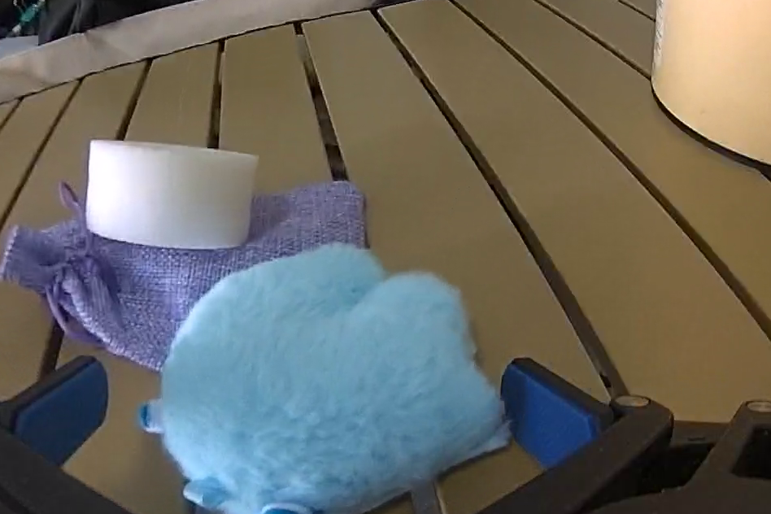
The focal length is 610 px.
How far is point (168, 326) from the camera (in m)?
0.19
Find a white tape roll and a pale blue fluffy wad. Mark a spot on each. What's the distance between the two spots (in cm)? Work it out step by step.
White tape roll: at (149, 193), depth ~ 19.2 cm
Pale blue fluffy wad: at (320, 387), depth ~ 13.0 cm
Gap across the image ~ 7.1 cm
Depth gap = 19.2 - 13.0 = 6.2 cm
Distance = sqrt(gap across the image**2 + depth gap**2) = sqrt(7.1**2 + 6.2**2) = 9.4 cm
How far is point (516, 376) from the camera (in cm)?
13.0
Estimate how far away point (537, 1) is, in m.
0.41
